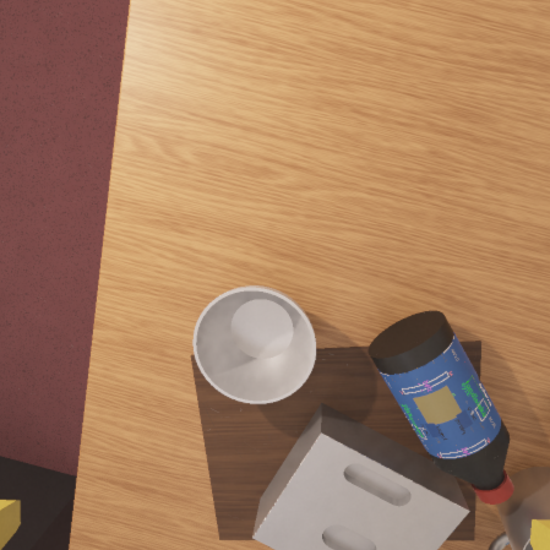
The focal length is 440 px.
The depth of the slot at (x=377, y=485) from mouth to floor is 0.009 m.
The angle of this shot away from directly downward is 14°.
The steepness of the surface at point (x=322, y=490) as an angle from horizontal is 0°.
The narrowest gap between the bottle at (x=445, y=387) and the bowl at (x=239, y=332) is 0.042 m.
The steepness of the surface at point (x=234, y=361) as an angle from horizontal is 58°.
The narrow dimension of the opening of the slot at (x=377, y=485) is 0.019 m.
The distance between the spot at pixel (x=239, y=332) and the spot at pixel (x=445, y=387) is 0.171 m.
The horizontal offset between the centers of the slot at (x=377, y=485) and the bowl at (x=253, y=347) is 0.151 m.
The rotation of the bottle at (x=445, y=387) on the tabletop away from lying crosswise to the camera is 58°.
